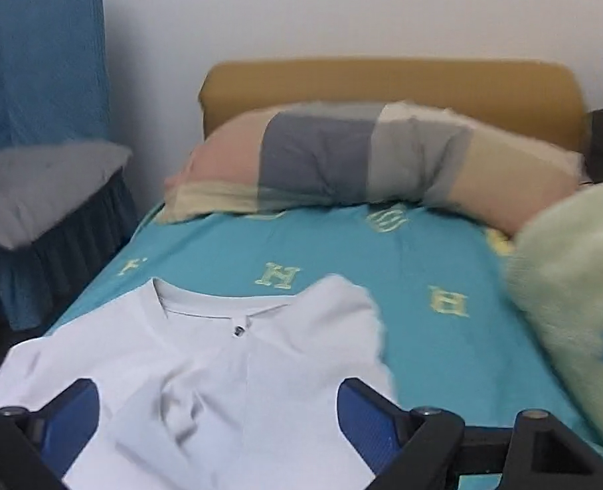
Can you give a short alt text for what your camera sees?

A white garment lies on a bed with a long pillow at its head, seen between two gripper fingers.

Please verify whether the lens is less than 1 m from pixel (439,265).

yes

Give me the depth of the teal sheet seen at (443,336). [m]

about 0.469 m

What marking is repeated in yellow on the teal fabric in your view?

The letter H

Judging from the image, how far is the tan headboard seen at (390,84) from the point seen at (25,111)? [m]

about 0.864 m

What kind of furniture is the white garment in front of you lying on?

A bed

